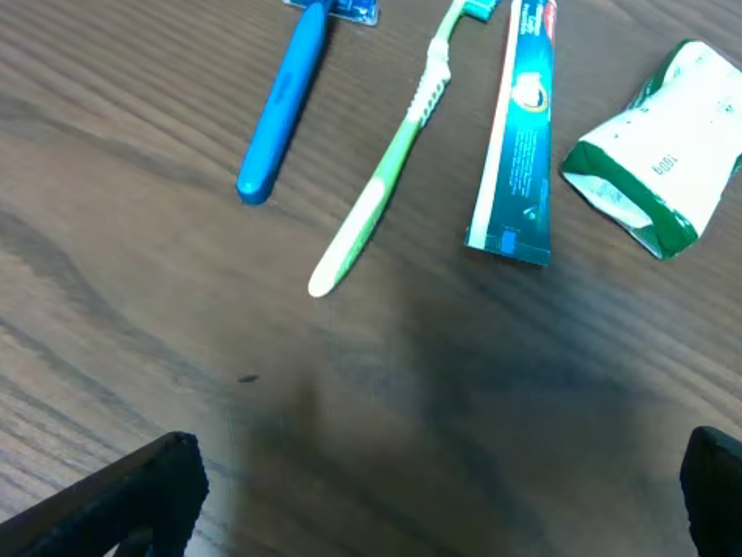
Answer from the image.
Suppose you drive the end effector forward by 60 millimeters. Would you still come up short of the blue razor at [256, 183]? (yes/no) Yes
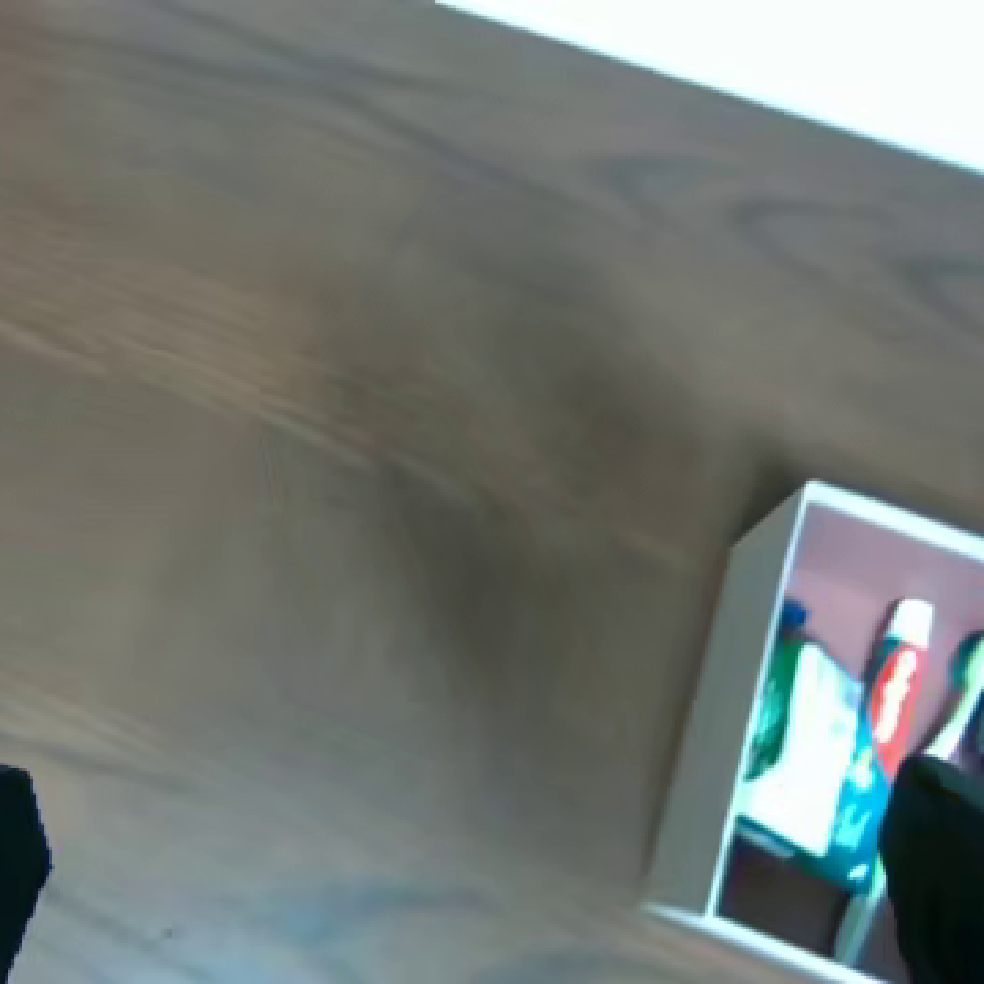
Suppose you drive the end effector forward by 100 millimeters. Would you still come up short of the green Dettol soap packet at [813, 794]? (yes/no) Yes
